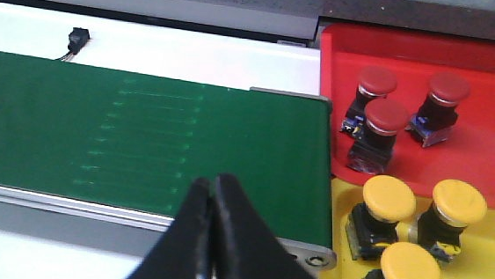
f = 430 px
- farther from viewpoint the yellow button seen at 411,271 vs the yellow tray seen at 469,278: the yellow tray
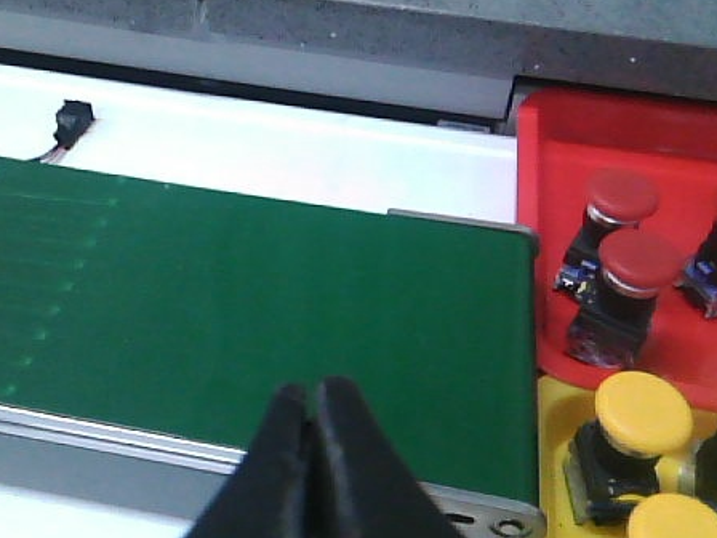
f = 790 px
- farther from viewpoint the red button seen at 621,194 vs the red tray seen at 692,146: the red tray
